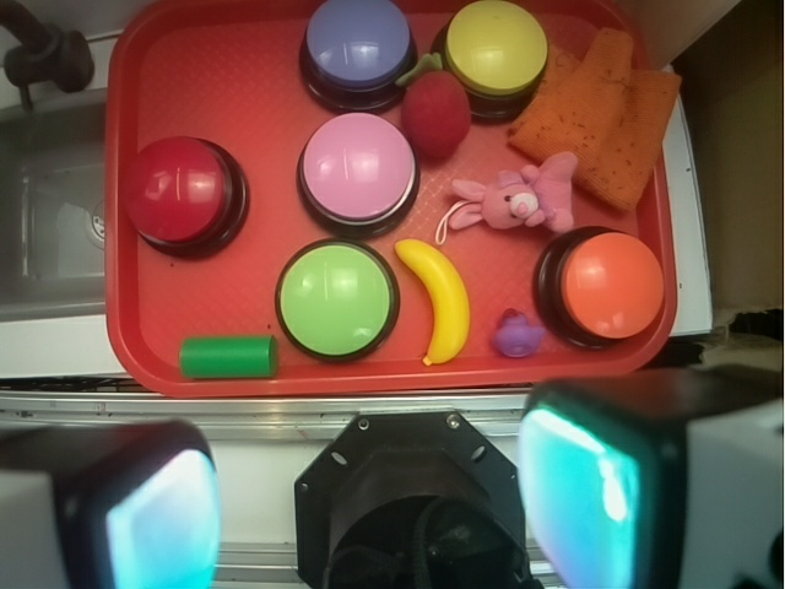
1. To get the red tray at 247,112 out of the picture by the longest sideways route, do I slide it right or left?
right
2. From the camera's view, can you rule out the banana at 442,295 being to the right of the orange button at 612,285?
yes
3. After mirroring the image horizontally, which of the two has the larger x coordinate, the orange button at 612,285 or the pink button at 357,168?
the pink button
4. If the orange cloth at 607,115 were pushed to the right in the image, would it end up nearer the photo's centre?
no
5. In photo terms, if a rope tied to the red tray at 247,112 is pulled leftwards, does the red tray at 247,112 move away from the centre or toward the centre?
away from the centre
